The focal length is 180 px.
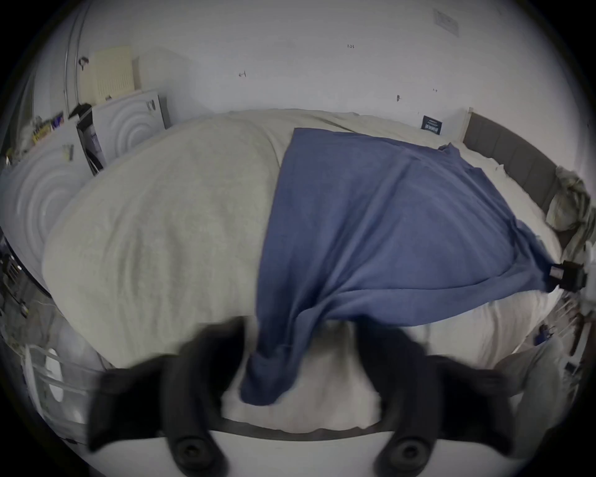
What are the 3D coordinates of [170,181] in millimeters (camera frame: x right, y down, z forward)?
(-219, -98, 243)

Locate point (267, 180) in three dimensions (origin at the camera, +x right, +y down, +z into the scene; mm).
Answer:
(-43, -80, 233)

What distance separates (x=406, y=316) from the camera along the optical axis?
0.453 ft

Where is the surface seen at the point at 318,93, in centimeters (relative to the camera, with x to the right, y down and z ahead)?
(11.8, -87.7, 82.5)

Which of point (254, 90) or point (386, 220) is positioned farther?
point (254, 90)

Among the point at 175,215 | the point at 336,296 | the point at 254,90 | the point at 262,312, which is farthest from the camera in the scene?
the point at 254,90

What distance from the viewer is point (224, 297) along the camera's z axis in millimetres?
128

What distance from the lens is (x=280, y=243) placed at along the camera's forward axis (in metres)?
0.164

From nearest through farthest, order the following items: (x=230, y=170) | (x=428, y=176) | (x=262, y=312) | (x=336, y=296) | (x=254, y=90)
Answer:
(x=262, y=312), (x=336, y=296), (x=230, y=170), (x=428, y=176), (x=254, y=90)

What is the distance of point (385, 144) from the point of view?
13.66 inches

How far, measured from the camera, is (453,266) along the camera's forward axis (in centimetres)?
16.5

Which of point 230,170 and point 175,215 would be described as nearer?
point 175,215

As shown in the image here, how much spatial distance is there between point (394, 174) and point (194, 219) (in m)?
0.323

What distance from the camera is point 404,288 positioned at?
157 mm

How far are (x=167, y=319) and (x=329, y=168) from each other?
0.275 metres

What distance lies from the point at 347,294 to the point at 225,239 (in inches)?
4.90

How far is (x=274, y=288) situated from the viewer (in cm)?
13.6

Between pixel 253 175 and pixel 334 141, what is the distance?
209mm

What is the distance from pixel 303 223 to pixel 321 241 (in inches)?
1.07

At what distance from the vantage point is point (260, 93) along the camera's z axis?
0.840 m

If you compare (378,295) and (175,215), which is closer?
(378,295)

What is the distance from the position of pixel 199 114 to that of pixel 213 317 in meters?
1.377

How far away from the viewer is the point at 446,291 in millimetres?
147
